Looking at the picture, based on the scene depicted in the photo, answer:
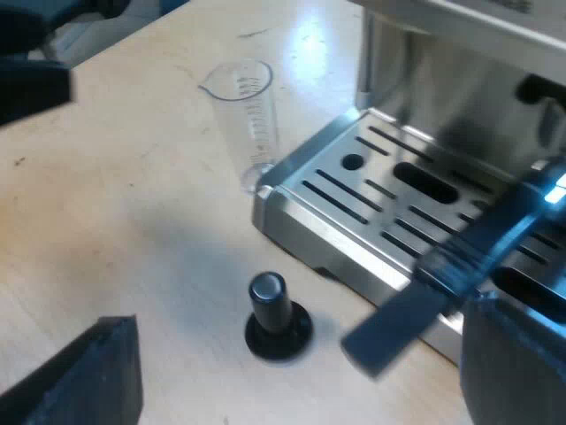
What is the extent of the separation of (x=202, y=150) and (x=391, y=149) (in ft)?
0.66

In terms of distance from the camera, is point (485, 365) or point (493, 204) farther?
point (493, 204)

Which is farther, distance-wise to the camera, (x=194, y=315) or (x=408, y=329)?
(x=194, y=315)

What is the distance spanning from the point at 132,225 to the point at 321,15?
0.36 metres

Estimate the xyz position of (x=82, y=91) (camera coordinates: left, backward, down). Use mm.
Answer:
(239, -624, -150)

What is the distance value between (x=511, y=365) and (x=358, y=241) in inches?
11.41

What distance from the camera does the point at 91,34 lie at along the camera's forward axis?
6.700 ft

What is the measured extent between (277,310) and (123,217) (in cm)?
21.0

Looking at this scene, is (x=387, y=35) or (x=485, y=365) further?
(x=387, y=35)

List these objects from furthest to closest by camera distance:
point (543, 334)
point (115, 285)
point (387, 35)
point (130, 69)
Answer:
point (130, 69) > point (115, 285) > point (387, 35) > point (543, 334)

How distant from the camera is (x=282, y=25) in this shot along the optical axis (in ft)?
2.17

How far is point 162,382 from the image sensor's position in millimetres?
389

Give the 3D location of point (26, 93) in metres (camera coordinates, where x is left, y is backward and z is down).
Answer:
(0.135, -0.278, -0.066)

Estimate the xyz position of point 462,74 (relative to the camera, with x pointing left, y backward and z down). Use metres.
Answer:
(-0.117, -0.372, -0.101)

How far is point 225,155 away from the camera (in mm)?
530

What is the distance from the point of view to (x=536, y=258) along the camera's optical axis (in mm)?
356

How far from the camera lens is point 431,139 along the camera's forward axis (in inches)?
16.92

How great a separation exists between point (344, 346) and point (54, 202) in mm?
390

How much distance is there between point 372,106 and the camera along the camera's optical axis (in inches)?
17.97

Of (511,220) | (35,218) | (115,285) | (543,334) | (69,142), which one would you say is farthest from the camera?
(69,142)

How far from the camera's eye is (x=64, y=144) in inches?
22.34

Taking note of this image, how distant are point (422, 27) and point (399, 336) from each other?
0.13 metres

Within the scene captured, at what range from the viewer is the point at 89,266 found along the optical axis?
46.2cm
